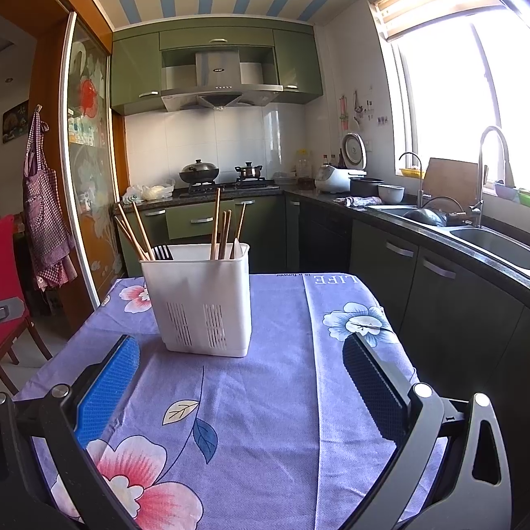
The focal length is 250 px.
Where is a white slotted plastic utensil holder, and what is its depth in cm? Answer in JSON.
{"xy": [204, 302], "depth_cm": 32.3}
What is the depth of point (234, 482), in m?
0.18
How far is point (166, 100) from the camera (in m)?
1.58
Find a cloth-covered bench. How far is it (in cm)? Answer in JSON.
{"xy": [273, 408], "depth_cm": 26.8}
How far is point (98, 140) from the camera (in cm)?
140.6
